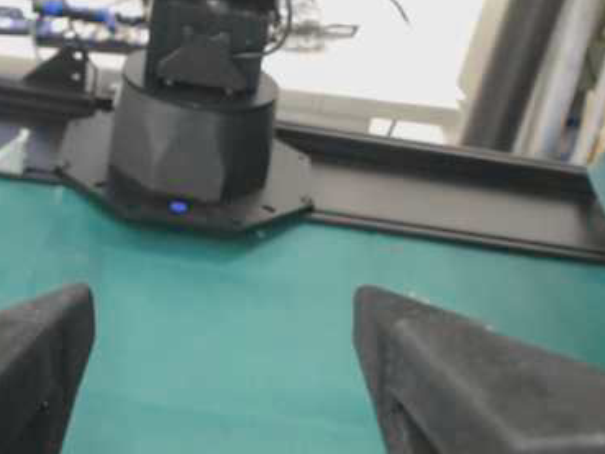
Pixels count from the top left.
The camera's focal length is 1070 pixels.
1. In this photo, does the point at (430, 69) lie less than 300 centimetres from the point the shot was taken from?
Yes
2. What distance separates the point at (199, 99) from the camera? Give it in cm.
78.1 centimetres
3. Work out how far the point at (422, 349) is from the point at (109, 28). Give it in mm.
1311 millimetres
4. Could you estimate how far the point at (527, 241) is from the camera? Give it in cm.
86.8 centimetres
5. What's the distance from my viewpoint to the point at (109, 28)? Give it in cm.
137.6 centimetres
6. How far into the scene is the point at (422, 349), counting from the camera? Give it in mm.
120 millimetres
